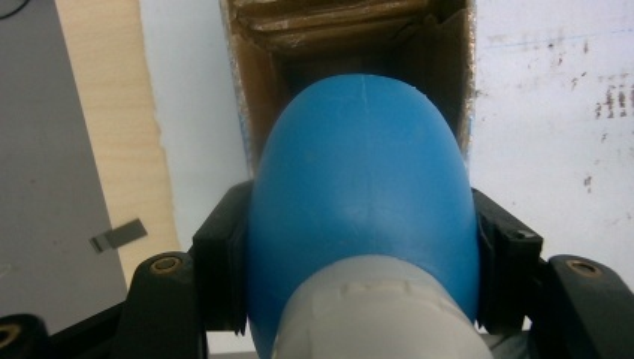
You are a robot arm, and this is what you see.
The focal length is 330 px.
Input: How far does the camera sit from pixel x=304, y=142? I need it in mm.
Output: 79 mm.
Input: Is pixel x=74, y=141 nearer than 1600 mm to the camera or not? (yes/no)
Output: Yes.
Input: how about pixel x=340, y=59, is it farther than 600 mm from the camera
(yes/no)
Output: No.
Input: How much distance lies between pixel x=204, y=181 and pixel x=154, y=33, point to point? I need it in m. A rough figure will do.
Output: 0.14 m.
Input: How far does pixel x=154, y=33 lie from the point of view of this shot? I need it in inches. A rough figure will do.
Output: 12 in.
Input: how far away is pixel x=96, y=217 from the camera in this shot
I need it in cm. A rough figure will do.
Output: 102 cm.
